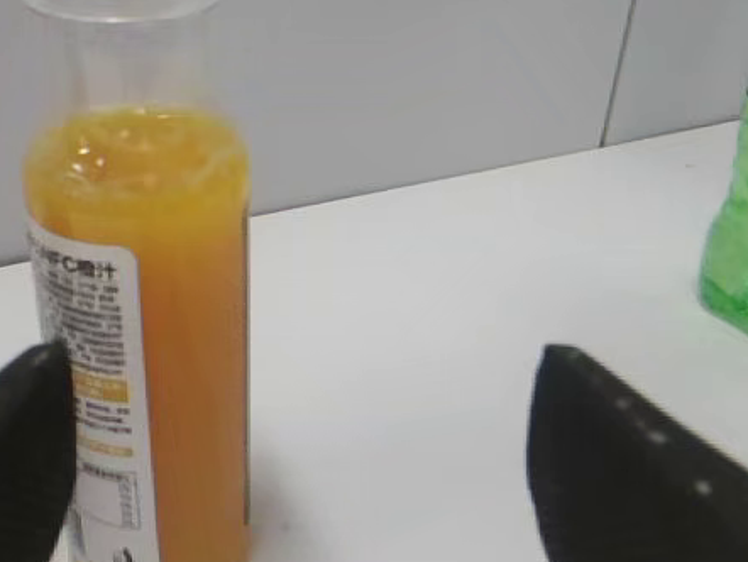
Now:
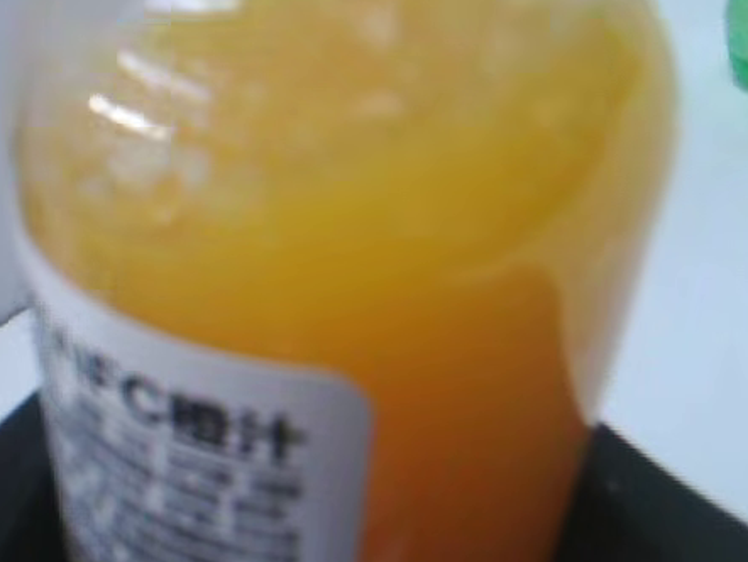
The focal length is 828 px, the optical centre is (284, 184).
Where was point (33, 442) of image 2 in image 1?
on the gripper
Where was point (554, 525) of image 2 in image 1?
on the gripper
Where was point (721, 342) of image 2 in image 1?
hidden
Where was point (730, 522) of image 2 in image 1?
on the gripper
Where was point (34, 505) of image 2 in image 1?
on the gripper
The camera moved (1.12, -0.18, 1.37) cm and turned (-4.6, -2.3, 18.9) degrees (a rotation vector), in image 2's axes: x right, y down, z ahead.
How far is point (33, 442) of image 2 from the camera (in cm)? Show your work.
In image 1: it moves with the camera, so can't triangulate
Depth by eye ≈ 8.8 cm
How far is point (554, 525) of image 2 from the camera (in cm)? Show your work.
In image 1: it moves with the camera, so can't triangulate
Depth by eye ≈ 8.7 cm
